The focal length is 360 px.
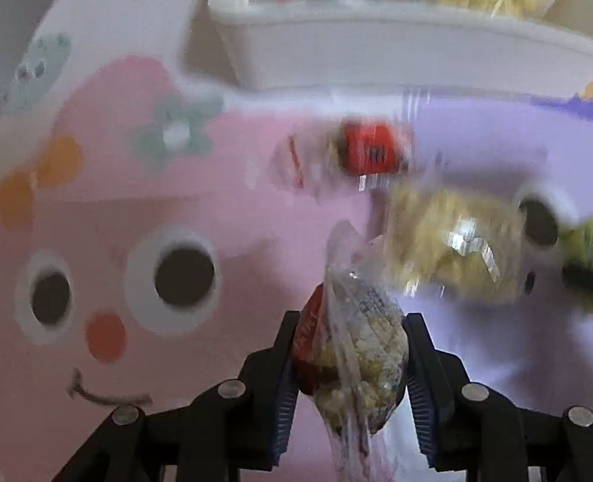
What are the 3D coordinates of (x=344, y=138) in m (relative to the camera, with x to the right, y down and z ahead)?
(0.031, -0.068, 0.230)

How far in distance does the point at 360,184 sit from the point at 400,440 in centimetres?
16.0

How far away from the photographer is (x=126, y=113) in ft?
0.825

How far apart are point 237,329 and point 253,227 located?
0.205ft

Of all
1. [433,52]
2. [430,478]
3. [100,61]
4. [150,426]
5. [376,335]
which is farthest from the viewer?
[100,61]

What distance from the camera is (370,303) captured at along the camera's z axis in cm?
9.6

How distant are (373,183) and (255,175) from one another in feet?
0.251

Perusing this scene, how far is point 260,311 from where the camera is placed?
0.206 meters

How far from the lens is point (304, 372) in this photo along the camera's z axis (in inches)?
3.74

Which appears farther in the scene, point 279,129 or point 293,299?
point 279,129

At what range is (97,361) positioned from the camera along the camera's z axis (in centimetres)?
20.0

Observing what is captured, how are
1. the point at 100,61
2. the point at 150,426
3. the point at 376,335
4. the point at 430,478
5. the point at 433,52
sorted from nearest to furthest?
the point at 150,426 → the point at 376,335 → the point at 430,478 → the point at 433,52 → the point at 100,61

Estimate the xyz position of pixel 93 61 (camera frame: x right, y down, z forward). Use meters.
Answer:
(-0.203, -0.167, 0.274)

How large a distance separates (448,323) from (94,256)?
234 millimetres

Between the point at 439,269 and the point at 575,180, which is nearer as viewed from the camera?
the point at 439,269

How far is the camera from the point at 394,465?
0.175 meters

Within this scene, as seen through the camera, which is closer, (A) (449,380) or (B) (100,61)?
(A) (449,380)

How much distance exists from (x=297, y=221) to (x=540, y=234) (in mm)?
170

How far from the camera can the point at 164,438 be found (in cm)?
6.7

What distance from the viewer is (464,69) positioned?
22.1 centimetres

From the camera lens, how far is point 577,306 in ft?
0.637

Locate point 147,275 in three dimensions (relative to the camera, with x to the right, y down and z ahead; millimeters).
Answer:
(-96, 22, 215)
